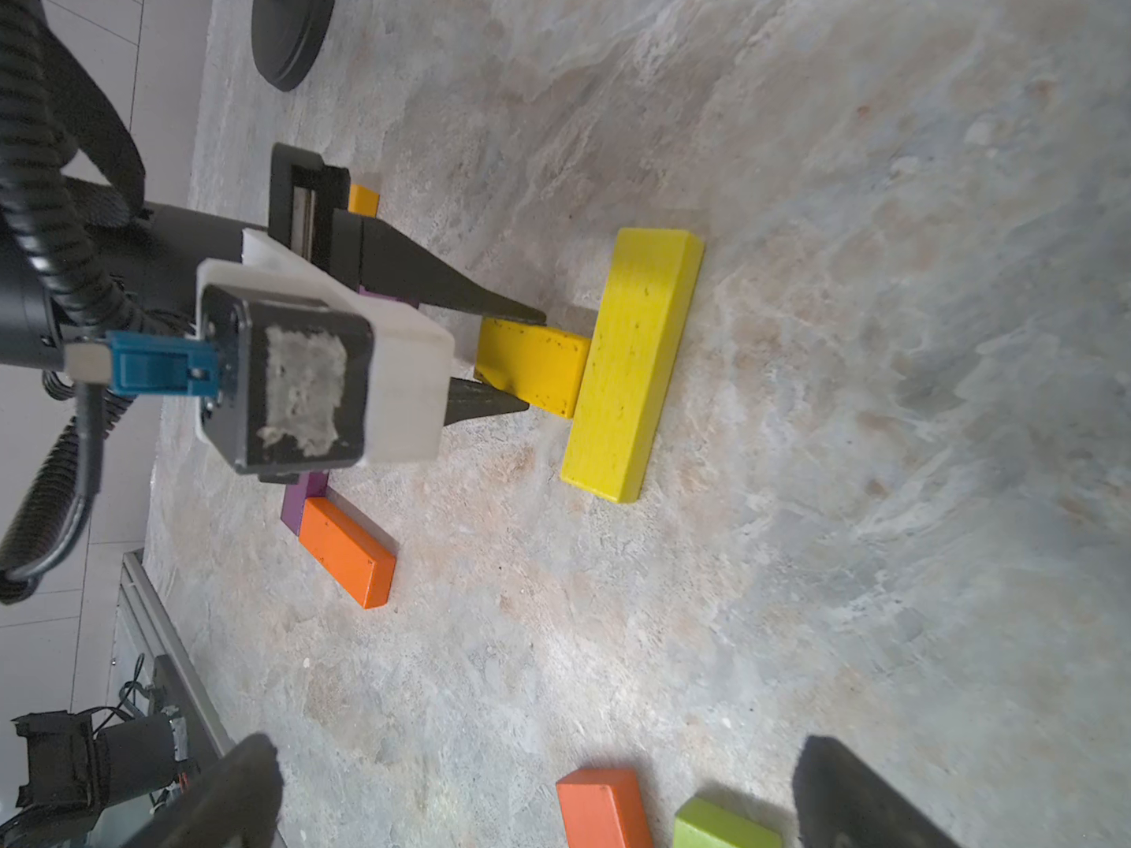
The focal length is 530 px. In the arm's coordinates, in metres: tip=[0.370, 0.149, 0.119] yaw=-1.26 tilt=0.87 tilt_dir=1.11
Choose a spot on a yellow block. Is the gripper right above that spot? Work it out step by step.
Yellow block: at (656, 262)
Going straight down, the gripper lands at: (750, 647)
Gap right in the picture ≈ -0.023 m
Gap up in the picture ≈ 0.125 m
Picture right, in the arm's axes = (cos(yaw), sin(yaw)) = (cos(-1.26), sin(-1.26)) = (0.306, -0.952)
Picture up, in the arm's axes = (-sin(yaw), cos(yaw)) = (0.952, 0.306)
Move = gap right × picture right + gap up × picture up = -0.023 × (0.306, -0.952) + 0.125 × (0.952, 0.306) = (0.112, 0.060) m
New position = tip + move = (0.370, 0.149) + (0.112, 0.060) = (0.482, 0.209) m
Distance to move = √(0.112² + 0.060²) = 0.127 m
Lined up (within 0.02 m)? 0.127 ≥ 0.02, so no
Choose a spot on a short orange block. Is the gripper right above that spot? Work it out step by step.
Short orange block: at (608, 836)
Going straight down, the gripper lands at: (750, 647)
Gap right in the picture ≈ -0.048 m
Gap up in the picture ≈ -0.068 m
Picture right, in the arm's axes = (cos(yaw), sin(yaw)) = (cos(-1.26), sin(-1.26)) = (0.306, -0.952)
Picture up, in the arm's axes = (-sin(yaw), cos(yaw)) = (0.952, 0.306)
Move = gap right × picture right + gap up × picture up = -0.048 × (0.306, -0.952) + (-0.068) × (0.952, 0.306) = (-0.079, 0.025) m
New position = tip + move = (0.370, 0.149) + (-0.079, 0.025) = (0.291, 0.174) m
Distance to move = √((-0.079)² + 0.025²) = 0.083 m
Lined up (within 0.02 m)? 0.083 ≥ 0.02, so no
